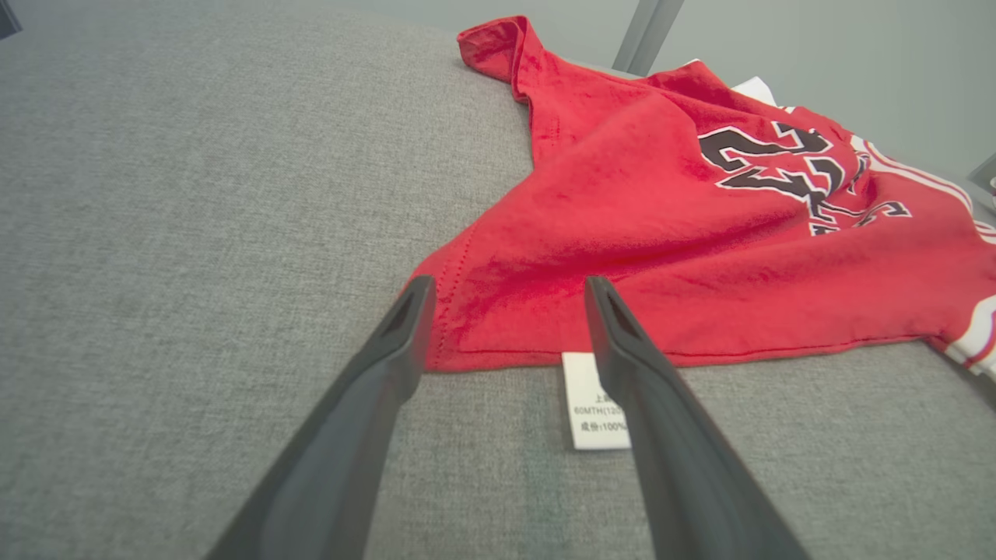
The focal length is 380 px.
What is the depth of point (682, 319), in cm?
15.6
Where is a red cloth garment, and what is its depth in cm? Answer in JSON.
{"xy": [783, 247], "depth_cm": 18.2}
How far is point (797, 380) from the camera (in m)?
0.154
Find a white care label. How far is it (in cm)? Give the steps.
Position in the image: (600, 432)
Edge pixels: (585, 352), (603, 448)
Size in the image = √((603 − 585)² + (448 − 352)²) = 98 px
True size ≈ 3.2 cm
Depth = focal length × true size / size in the image = 380 × 3.2 / 98 = 12.4 cm
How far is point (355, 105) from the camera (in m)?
0.208
